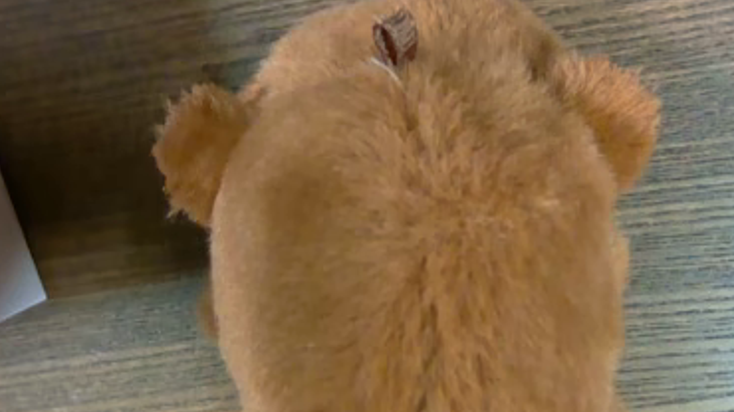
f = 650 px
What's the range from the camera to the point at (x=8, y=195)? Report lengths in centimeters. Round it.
16 centimetres
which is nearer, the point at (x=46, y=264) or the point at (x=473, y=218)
The point at (x=473, y=218)
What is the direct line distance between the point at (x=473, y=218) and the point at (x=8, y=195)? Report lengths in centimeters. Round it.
13 centimetres
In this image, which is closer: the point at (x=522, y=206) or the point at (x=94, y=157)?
The point at (x=522, y=206)
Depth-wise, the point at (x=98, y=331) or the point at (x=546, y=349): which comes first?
The point at (x=546, y=349)
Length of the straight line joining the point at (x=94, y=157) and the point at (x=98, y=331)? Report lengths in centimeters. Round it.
4 centimetres
